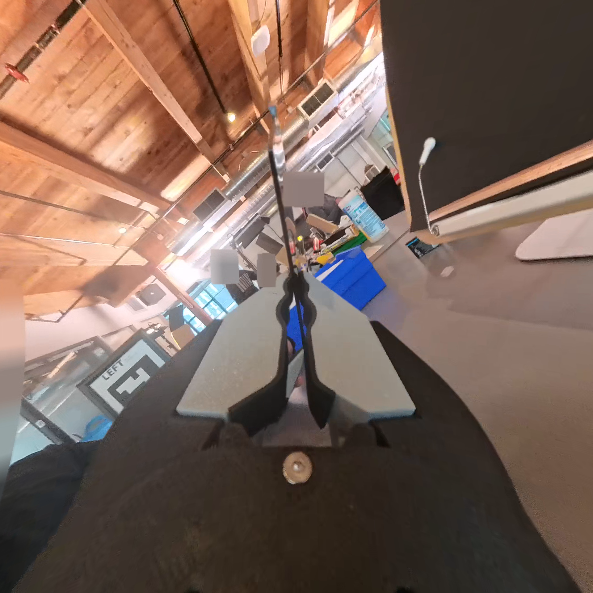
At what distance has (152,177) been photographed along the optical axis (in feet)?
12.802

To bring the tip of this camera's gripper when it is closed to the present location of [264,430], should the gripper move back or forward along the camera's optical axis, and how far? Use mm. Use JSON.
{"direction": "forward", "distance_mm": 247}

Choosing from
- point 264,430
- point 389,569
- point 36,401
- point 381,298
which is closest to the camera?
point 389,569

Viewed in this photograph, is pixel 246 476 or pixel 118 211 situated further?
pixel 118 211

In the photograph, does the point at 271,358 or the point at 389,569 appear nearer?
the point at 389,569

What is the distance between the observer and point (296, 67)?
14.396 ft

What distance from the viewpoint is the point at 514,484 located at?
0.437 ft

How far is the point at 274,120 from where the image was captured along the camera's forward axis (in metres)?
0.110

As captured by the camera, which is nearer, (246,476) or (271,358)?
(246,476)

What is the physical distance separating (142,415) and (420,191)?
32.3cm

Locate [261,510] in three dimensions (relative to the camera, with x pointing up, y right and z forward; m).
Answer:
(-0.038, -0.006, 0.044)

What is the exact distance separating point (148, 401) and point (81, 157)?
13.179 feet

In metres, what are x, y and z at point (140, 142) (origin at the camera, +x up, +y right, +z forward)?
(2.004, -2.032, 3.238)

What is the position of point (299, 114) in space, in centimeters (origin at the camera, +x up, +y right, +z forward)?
(323.7, 4.7, 441.5)

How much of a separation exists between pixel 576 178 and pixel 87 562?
23.5 centimetres

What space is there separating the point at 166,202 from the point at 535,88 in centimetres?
542.2

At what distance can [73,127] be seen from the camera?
2525 millimetres

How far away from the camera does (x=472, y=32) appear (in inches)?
7.56

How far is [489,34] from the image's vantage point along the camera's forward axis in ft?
0.594

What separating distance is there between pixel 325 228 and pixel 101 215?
375.6 centimetres

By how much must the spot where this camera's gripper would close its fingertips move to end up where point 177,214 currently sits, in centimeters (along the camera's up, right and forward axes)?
(152.1, -223.2, 452.5)

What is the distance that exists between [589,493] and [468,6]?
32.2cm

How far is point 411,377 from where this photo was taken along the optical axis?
7.3cm

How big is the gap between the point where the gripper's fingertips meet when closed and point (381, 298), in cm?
37.3

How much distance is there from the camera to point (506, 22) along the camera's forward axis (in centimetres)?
16.8

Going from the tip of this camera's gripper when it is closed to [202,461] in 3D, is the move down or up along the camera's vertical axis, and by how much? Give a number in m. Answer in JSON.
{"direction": "down", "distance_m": 0.048}

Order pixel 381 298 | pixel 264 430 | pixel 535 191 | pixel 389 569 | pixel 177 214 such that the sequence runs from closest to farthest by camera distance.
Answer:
1. pixel 389 569
2. pixel 535 191
3. pixel 264 430
4. pixel 381 298
5. pixel 177 214
